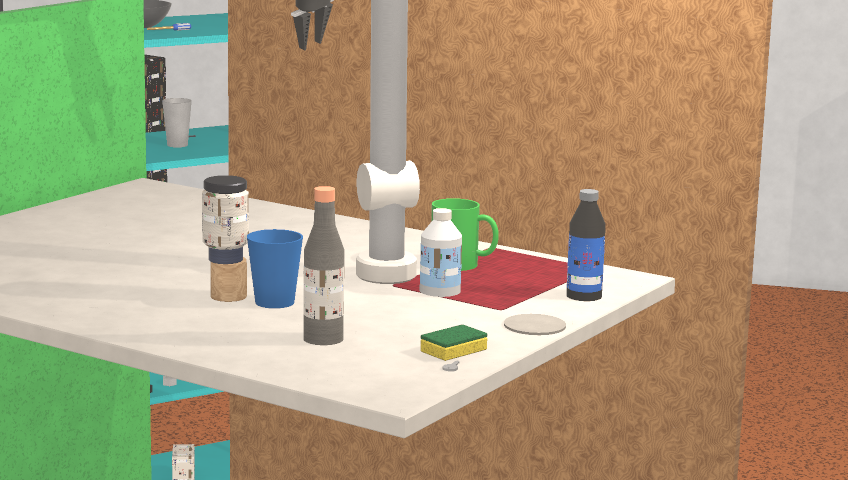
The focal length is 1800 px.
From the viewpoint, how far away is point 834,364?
18.306ft

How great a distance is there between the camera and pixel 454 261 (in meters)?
2.91

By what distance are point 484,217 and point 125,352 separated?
0.71 meters

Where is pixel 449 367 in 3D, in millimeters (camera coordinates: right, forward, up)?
(36, 2575, -182)

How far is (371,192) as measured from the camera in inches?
115.48

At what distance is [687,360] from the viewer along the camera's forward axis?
342.2 cm

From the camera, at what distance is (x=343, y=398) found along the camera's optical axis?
245.1cm

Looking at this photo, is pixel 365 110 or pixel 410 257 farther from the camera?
pixel 365 110

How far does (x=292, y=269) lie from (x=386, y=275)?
20.3 centimetres

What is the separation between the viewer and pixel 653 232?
3404mm

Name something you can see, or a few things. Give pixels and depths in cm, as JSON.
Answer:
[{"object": "bottle", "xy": [586, 249], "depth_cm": 289.2}, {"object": "coaster", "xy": [534, 324], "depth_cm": 277.7}]

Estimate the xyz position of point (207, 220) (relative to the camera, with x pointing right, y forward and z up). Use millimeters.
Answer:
(-340, 2831, 31)

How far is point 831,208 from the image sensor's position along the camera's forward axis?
6.29 m

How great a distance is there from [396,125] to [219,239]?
0.35 m

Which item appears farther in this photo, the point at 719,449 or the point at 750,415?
the point at 750,415

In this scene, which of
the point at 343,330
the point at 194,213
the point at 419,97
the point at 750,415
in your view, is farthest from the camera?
the point at 750,415

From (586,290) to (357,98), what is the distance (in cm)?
97.1

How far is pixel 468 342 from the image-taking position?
263.6 cm
